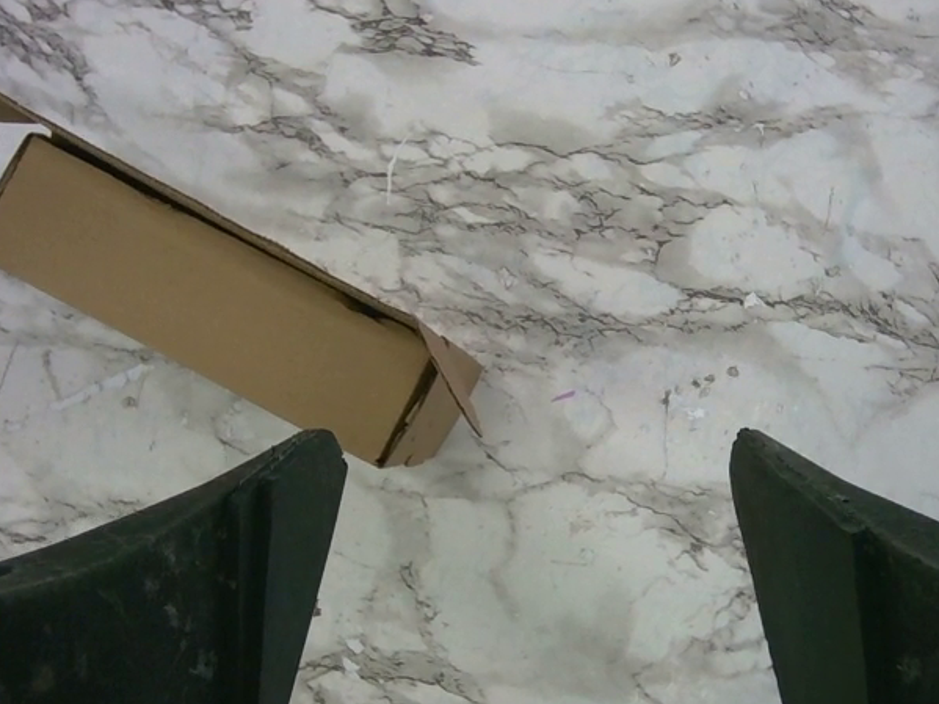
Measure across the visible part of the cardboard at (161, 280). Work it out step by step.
True size ≈ 5.5 cm
Edge pixels: (131, 336), (203, 204)
Apparent size = √((203 - 131)² + (336 - 204)²) = 150 px
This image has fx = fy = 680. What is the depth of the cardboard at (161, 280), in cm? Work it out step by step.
Depth = focal length · true size / apparent size = 680 · 5.5 / 150 = 24.9 cm
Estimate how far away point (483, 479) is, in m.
0.329
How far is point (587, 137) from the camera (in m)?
0.349
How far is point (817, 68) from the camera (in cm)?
35.3
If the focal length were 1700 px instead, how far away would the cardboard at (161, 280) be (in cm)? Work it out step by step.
Depth = focal length · true size / apparent size = 1700 · 5.5 / 150 = 62.3 cm
